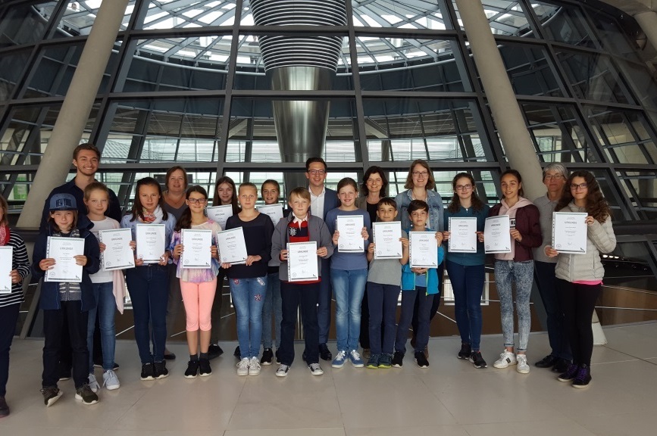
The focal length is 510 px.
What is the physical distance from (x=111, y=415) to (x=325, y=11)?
734 cm

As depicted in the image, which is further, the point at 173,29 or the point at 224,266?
the point at 173,29

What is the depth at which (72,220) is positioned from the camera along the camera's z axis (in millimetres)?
4527

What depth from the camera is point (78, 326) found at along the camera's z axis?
4551 mm

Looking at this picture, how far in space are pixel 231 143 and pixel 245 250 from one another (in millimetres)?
2972

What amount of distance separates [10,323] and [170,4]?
7743 millimetres

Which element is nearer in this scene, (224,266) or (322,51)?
(224,266)

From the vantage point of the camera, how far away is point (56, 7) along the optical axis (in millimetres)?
9727

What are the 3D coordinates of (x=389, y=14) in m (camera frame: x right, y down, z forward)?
(1.29, -4.26, 10.62)

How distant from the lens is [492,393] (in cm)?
460

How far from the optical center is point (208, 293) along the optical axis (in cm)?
519

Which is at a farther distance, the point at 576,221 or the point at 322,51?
the point at 322,51

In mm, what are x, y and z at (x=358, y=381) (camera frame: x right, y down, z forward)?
(287, 1594, 4922)

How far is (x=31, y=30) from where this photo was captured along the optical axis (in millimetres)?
9727

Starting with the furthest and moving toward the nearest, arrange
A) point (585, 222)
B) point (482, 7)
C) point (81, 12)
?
point (81, 12), point (482, 7), point (585, 222)

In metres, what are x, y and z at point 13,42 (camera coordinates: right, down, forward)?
(-6.11, -3.41, 9.82)

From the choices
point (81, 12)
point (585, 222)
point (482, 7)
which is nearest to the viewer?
point (585, 222)

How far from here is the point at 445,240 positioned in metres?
5.61

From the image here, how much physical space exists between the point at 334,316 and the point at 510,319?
438cm

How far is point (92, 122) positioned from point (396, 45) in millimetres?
6107

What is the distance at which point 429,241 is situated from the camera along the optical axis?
17.5ft

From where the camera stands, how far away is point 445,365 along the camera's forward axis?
5.45 metres

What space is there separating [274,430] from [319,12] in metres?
7.34
